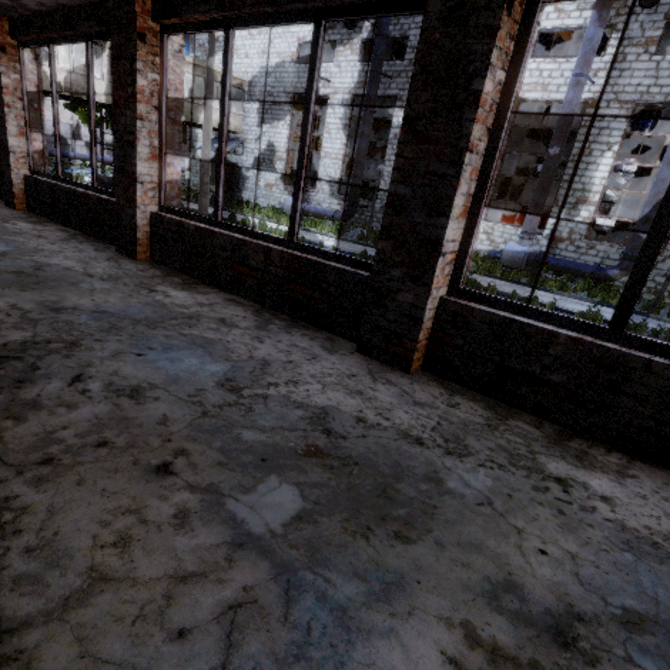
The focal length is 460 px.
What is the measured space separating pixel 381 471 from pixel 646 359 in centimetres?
204

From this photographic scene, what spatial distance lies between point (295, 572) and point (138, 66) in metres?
6.32

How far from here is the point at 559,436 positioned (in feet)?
11.3

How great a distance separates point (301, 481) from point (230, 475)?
0.38 m

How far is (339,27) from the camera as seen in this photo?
86.5 ft

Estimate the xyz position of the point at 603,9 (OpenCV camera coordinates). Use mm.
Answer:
(9633, -11659, 18491)

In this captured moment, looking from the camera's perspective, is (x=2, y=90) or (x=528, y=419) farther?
(x=2, y=90)

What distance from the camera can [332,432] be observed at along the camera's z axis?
115 inches

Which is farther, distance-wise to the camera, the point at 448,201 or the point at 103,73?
the point at 103,73

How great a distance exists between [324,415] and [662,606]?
199 cm

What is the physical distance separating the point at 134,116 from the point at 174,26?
1.13 meters

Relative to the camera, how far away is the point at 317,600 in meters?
1.69

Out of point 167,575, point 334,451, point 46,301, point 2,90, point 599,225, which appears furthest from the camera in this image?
point 599,225

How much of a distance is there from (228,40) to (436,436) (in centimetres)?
482

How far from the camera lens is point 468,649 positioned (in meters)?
1.62

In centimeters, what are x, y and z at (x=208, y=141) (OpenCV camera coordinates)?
(-587, -873, 2147)

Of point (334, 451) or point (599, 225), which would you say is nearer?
point (334, 451)

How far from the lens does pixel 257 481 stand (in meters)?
2.32

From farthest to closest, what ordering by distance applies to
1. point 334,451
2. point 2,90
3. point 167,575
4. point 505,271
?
point 505,271 > point 2,90 > point 334,451 > point 167,575

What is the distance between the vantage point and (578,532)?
7.89 feet

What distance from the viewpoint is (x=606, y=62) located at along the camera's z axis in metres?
19.6

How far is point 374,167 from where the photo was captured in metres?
39.3

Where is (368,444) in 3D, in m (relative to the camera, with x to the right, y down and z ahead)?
(0.21, 0.71, 2.87)
